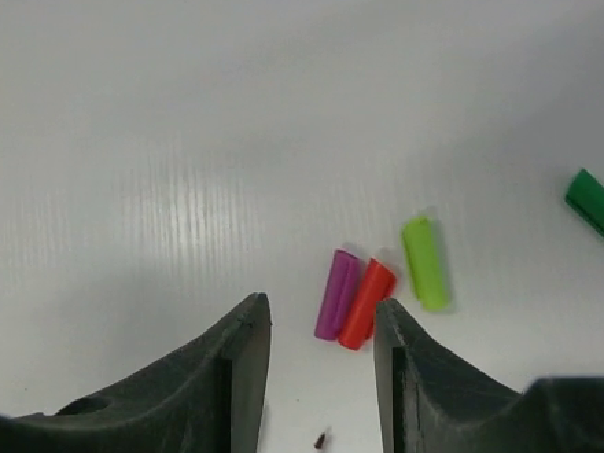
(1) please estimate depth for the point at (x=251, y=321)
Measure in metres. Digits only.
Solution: 0.128
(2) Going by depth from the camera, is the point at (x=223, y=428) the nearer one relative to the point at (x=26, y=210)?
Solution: yes
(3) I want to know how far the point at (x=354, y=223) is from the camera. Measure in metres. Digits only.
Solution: 0.256
